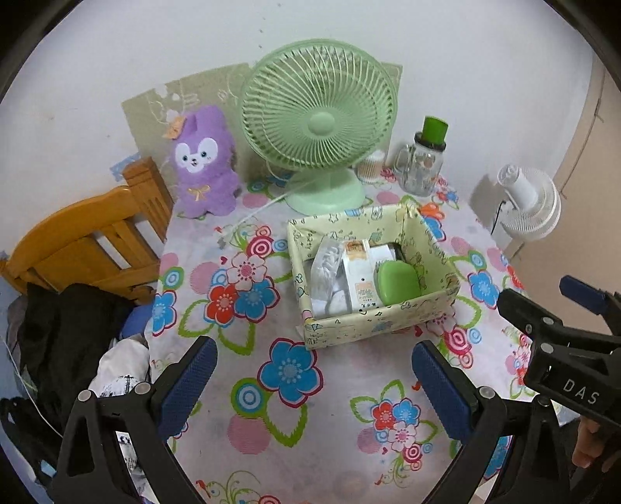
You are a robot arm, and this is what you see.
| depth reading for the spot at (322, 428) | 0.253 m |
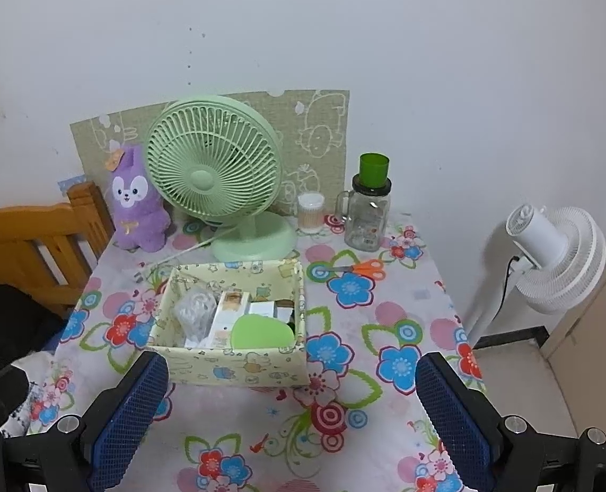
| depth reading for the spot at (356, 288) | 0.565 m |
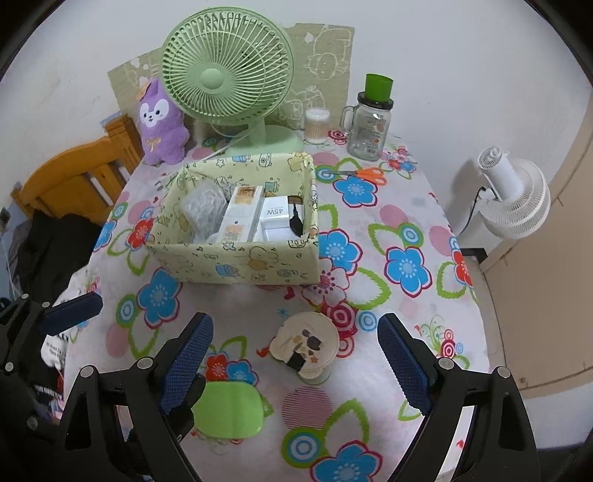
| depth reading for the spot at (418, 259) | 0.319 m |
